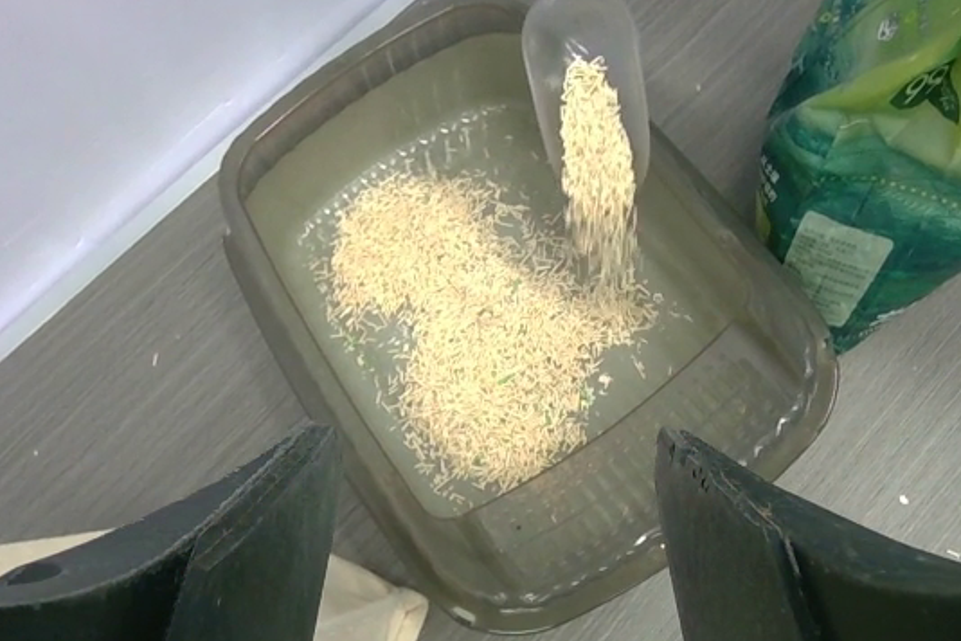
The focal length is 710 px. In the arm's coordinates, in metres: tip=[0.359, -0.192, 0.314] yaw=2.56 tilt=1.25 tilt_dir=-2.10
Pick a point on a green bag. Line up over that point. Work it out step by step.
Green bag: at (929, 112)
Where the gripper would land: (567, 548)
Offset right in the image ≈ 0.162 m
Offset up in the image ≈ 0.160 m
Image right, in the arm's axes = (cos(yaw), sin(yaw)) = (cos(2.56), sin(2.56)) = (-0.836, 0.549)
Image up, in the arm's axes = (-sin(yaw), cos(yaw)) = (-0.549, -0.836)
Move = offset right × image right + offset up × image up = 0.162 × (-0.836, 0.549) + 0.160 × (-0.549, -0.836) = (-0.223, -0.045) m
Goal = tip + move = (0.359, -0.192) + (-0.223, -0.045) = (0.136, -0.237) m
Length of the move = √((-0.223)² + (-0.045)²) = 0.227 m
Lined up already (within 0.02 m)? 0.227 ≥ 0.02, so no
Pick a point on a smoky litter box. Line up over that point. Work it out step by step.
Smoky litter box: at (733, 364)
Where the gripper would land: (567, 548)
Offset right in the image ≈ 0.090 m
Offset up in the image ≈ 0.091 m
Image right, in the arm's axes = (cos(yaw), sin(yaw)) = (cos(2.56), sin(2.56)) = (-0.836, 0.549)
Image up, in the arm's axes = (-sin(yaw), cos(yaw)) = (-0.549, -0.836)
Move = offset right × image right + offset up × image up = 0.090 × (-0.836, 0.549) + 0.091 × (-0.549, -0.836) = (-0.125, -0.027) m
Goal = tip + move = (0.359, -0.192) + (-0.125, -0.027) = (0.234, -0.219) m
Length of the move = √((-0.125)² + (-0.027)²) = 0.128 m
Lined up already (within 0.02 m)? 0.128 ≥ 0.02, so no
